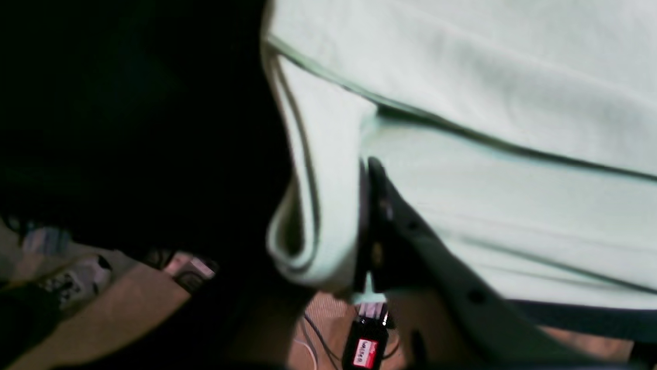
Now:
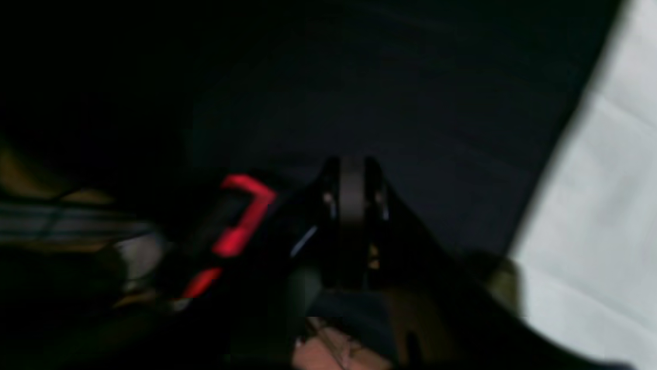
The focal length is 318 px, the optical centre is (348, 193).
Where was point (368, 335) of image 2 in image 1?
[68, 193]
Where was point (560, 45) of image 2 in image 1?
out of view
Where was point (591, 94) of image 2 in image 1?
out of view
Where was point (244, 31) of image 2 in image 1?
out of view
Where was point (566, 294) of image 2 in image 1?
[408, 36]
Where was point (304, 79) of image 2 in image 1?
out of view
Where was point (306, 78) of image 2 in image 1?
out of view
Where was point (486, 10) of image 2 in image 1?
out of view
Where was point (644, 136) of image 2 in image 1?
out of view
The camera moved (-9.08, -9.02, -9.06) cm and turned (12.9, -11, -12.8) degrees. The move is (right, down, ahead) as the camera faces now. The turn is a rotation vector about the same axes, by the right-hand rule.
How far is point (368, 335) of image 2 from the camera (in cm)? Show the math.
In image 1: (68, 193)
Lens distortion: small
Without the rotation = (68, 193) rotated by (-12.9, 11, 12.8) degrees = (159, 212)
Disparity in x = 159 - 368 = -209 px
Pixels from centre = 159 - 348 = -189 px
Depth = (focal length * move right - pixels from centre * move ahead) / disparity = (318 * (-9.08) - (-189) * (-9.06)) / (-209) = (-2887.44 - 1712.34) / (-209) = -4599.78 / (-209) = 22.0 cm
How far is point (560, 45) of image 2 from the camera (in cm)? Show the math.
In image 1: out of view, so can't triangulate
Depth ≈ 23.4 cm
